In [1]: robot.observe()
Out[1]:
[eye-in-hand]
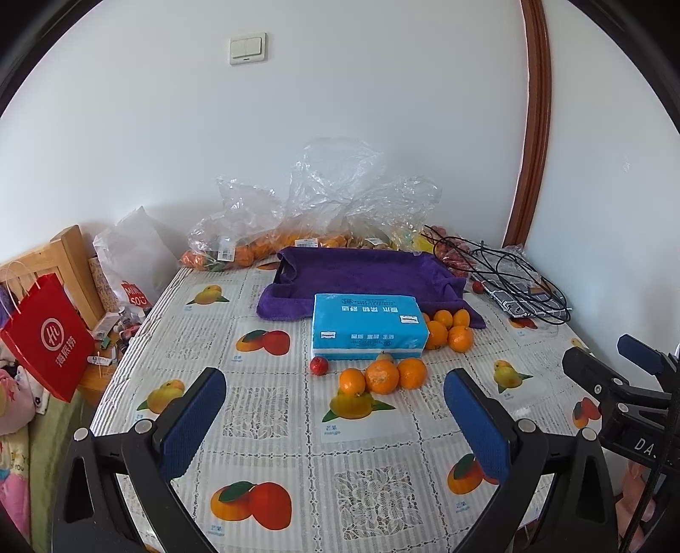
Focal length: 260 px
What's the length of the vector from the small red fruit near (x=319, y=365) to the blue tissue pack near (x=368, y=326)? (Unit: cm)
~8.1 cm

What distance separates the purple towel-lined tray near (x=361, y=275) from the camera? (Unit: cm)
~54.7 cm

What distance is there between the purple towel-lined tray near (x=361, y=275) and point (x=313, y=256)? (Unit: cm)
~11.7 cm

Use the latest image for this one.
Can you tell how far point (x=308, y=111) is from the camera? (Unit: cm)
~50.4 cm

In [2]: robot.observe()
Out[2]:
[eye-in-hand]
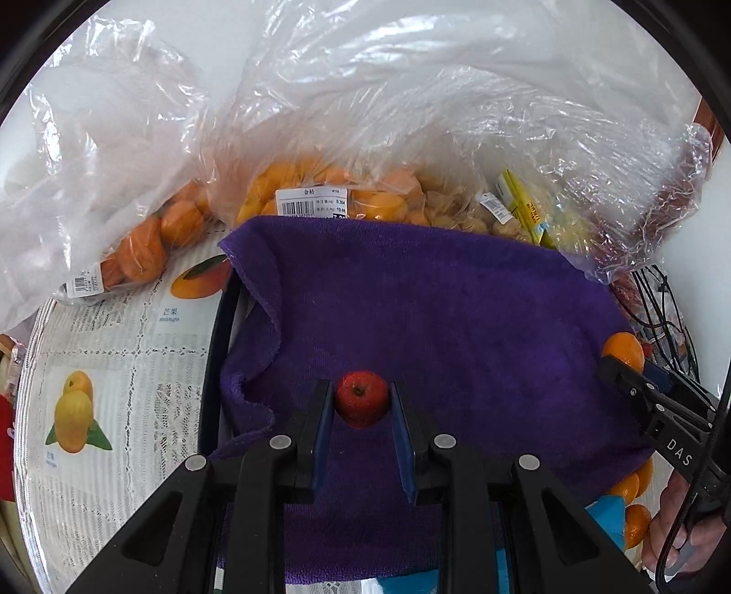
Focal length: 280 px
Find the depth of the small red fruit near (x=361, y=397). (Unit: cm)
~11.1 cm

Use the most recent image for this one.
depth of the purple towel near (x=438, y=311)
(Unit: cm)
~19.6 cm

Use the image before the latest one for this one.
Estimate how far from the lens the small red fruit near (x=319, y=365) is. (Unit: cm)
~33.0 cm

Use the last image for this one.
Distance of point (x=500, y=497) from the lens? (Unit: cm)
~6.2 cm

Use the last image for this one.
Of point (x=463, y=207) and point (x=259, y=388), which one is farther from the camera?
Point (x=463, y=207)

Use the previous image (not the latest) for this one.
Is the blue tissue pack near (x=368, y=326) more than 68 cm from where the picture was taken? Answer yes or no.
No

